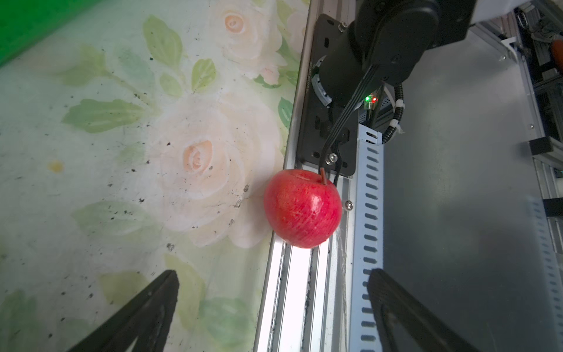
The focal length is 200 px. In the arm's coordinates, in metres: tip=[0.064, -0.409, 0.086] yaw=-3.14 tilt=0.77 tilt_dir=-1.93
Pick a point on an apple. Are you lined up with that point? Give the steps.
Apple: pixel (302, 197)
Going straight down, the gripper lands at: (244, 255)
Offset right in the image ≈ 0.034 m
Offset up in the image ≈ 0.044 m
Image right, in the arm's axes = (cos(yaw), sin(yaw)) = (cos(-3.14), sin(-3.14)) = (-1.000, -0.002)
Image up, in the arm's axes = (-sin(yaw), cos(yaw)) = (0.002, -1.000)
Move = offset right × image right + offset up × image up = 0.034 × (-1.000, -0.002) + 0.044 × (0.002, -1.000) = (-0.034, -0.044) m
New position = tip + move = (0.064, -0.409) + (-0.034, -0.044) = (0.030, -0.453) m
Length of the move = √((-0.034)² + (-0.044)²) = 0.056 m
Lined up (within 0.02 m)? 0.056 ≥ 0.02, so no
